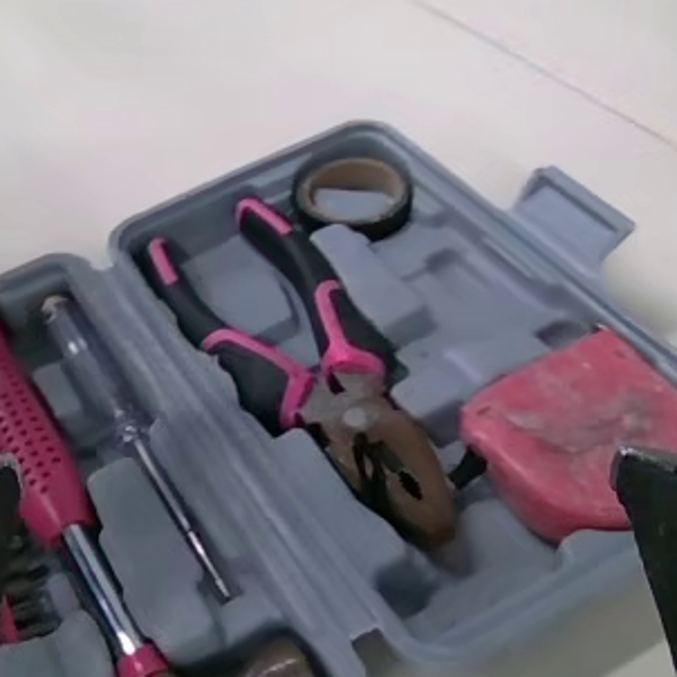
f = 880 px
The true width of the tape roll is 1.7 in.
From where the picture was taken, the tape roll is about 13.0 in away.
